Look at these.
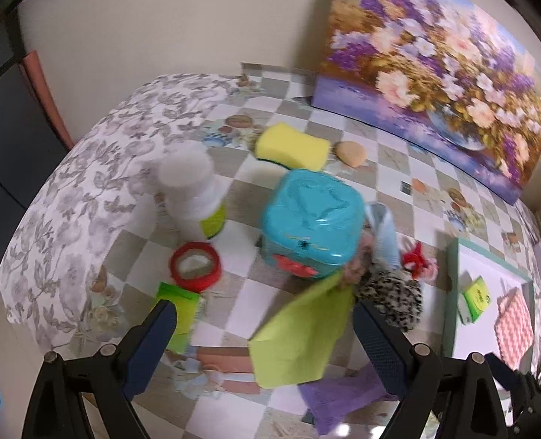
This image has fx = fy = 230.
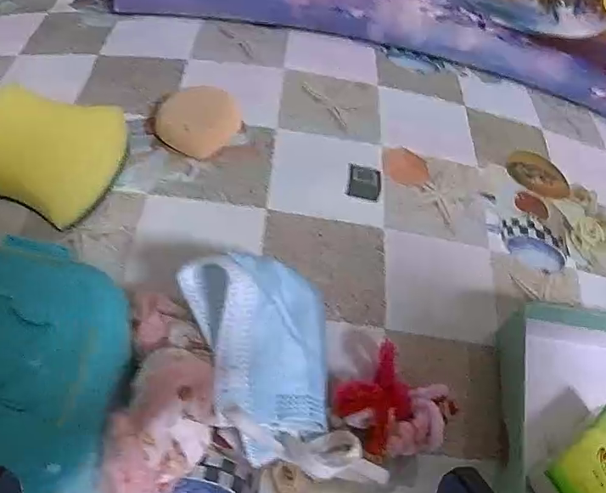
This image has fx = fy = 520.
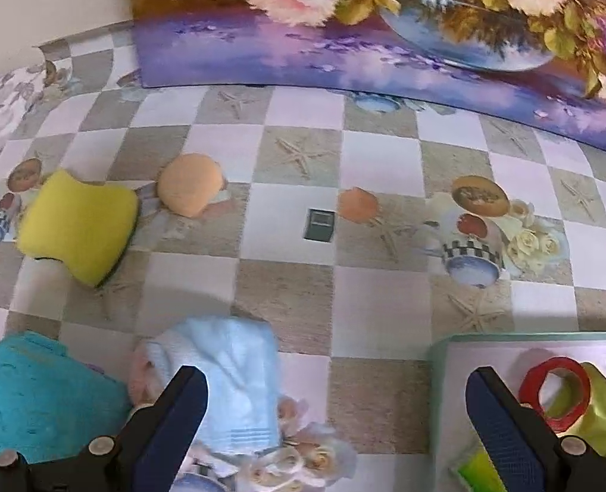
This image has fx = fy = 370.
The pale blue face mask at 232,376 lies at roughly 18.3 cm from the camera.
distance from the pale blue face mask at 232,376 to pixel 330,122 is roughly 22.1 cm
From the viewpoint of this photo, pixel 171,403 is 8.9 cm away.
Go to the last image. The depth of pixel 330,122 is 30.3 cm.
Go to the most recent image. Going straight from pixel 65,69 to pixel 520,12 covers 49.7 cm.
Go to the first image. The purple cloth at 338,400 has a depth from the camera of 14.8 cm.
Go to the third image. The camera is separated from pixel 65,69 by 34.7 cm.
